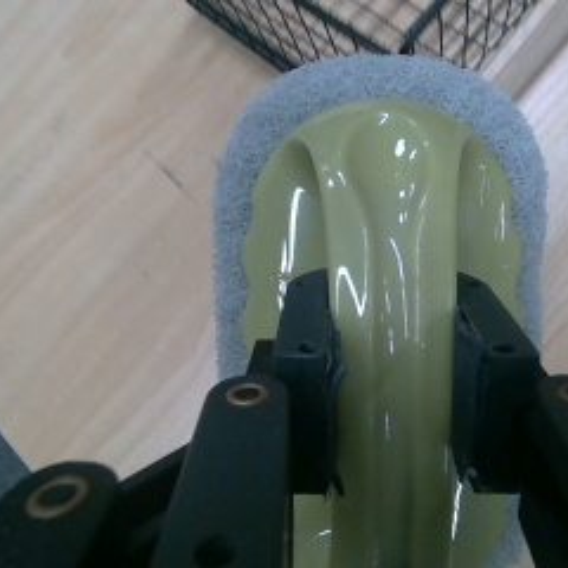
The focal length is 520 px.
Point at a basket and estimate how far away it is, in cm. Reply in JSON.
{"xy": [299, 31], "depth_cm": 25.0}
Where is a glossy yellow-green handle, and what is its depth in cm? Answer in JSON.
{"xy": [382, 197], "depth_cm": 8.8}
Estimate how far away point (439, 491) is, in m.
0.087
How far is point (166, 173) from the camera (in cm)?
25.7
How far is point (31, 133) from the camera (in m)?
0.277
